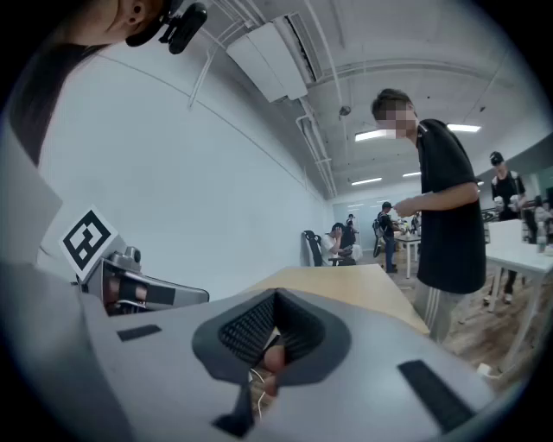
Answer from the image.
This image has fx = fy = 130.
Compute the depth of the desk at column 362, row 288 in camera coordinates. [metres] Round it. The distance from the camera to the desk at column 362, row 288 comes out to 0.7 m.
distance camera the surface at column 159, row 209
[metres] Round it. From the viewpoint of this photo, the surface at column 159, row 209 is 0.5 m away.
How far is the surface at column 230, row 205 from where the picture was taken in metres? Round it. In camera coordinates, the surface at column 230, row 205 has a depth of 0.9 m.
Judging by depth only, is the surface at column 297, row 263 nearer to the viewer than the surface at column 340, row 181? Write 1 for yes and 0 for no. 1
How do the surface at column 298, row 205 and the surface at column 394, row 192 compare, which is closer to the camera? The surface at column 298, row 205 and the surface at column 394, row 192 differ in depth, and the closer of them is the surface at column 298, row 205.
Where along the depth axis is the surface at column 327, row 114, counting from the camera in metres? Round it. Seen from the camera, the surface at column 327, row 114 lies at a depth of 2.3 m.
